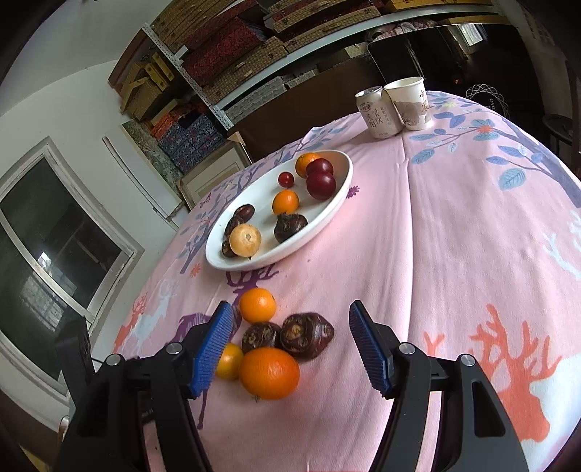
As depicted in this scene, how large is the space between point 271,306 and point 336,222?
12.4cm

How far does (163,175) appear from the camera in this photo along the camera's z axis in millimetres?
1411

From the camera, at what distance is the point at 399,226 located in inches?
7.74

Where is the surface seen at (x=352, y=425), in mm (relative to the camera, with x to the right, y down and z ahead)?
(38, 111, 103)

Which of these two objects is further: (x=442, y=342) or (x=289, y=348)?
(x=289, y=348)

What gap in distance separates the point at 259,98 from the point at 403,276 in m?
1.26

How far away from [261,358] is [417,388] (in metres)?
0.11

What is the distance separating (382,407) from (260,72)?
1309 millimetres

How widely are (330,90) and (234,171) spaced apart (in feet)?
2.39

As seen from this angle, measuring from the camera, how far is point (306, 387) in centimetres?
14.3

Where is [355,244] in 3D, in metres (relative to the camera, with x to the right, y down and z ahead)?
(0.064, -0.003, 0.219)

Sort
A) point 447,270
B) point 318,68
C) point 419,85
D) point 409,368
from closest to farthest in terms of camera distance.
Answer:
point 409,368 < point 447,270 < point 419,85 < point 318,68

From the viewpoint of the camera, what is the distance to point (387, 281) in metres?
0.17

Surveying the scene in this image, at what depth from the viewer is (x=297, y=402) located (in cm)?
13.7

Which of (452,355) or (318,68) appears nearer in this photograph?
(452,355)

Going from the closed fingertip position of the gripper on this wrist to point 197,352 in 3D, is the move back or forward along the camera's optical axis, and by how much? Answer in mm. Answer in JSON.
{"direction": "back", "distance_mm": 57}

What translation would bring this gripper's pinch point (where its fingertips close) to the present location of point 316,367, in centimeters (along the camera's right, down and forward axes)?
(1.8, 5.4, 2.2)

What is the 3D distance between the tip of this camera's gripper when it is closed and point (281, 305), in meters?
0.09

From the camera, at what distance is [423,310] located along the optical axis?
0.13 metres

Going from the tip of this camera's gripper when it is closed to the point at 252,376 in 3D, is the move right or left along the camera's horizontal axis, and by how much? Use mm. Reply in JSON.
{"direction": "left", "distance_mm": 28}

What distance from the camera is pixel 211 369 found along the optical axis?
78 millimetres

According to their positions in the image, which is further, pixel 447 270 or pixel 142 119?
pixel 142 119

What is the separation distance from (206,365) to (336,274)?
6.07 inches

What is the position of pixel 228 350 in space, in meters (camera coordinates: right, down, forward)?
(-0.056, 0.090, 0.175)

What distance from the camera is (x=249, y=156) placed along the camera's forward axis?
120.2 centimetres

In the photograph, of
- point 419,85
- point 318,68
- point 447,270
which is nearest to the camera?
point 447,270

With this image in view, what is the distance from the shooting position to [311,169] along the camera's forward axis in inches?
12.06
